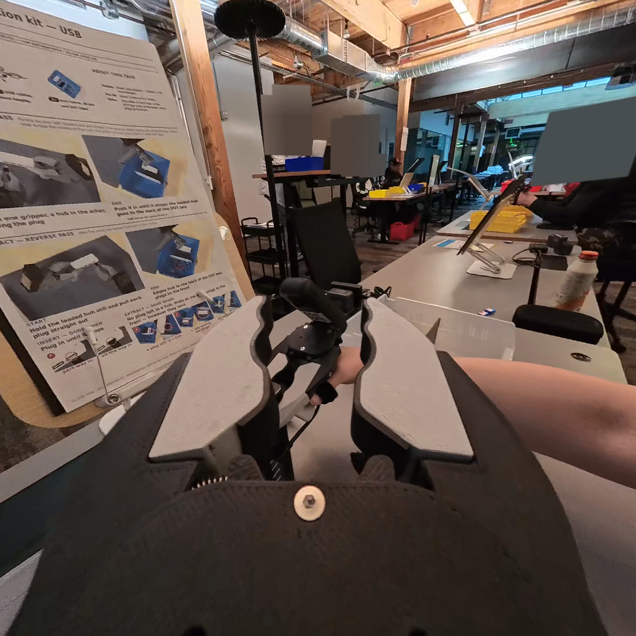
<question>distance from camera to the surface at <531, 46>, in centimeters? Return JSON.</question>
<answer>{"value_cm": 404.5}</answer>
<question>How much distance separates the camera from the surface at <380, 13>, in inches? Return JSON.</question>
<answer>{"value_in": 166.8}</answer>
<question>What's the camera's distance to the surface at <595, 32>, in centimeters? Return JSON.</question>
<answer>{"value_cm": 393.5}</answer>
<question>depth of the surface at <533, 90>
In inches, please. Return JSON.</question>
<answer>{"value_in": 194.0}</answer>
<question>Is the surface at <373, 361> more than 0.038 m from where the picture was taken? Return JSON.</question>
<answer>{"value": true}</answer>
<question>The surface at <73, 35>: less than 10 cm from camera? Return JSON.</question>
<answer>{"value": false}</answer>
